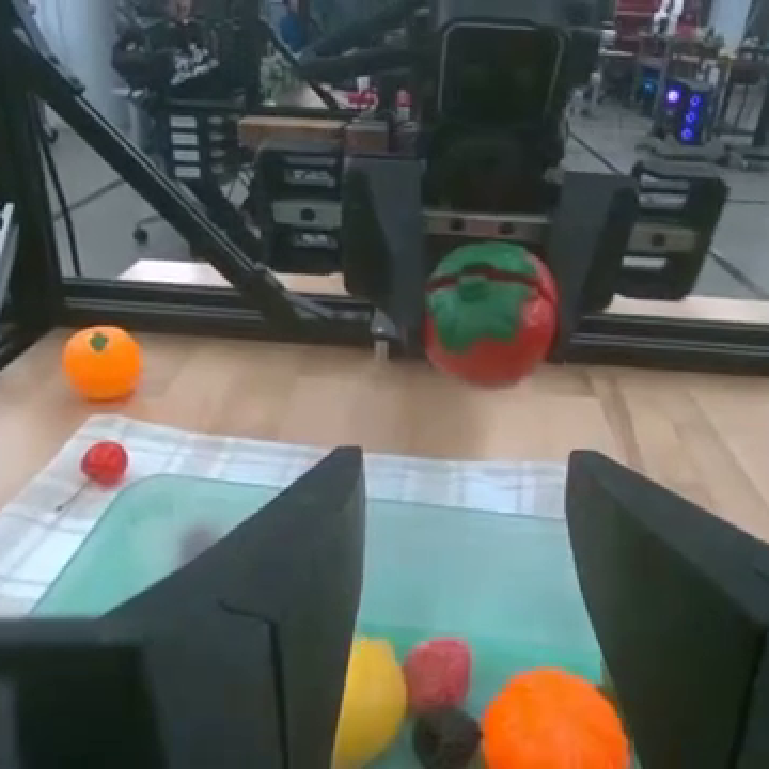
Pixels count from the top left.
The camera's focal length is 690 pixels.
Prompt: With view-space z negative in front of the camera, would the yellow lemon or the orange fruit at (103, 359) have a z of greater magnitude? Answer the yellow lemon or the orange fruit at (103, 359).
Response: the orange fruit

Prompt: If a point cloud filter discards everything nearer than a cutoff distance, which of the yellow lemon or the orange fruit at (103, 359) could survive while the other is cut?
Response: the orange fruit

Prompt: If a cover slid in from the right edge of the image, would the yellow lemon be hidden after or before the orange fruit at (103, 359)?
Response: before

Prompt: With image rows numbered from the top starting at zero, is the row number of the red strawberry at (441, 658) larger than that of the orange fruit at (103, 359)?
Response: yes

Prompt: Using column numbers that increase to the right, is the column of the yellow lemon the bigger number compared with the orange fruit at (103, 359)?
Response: yes

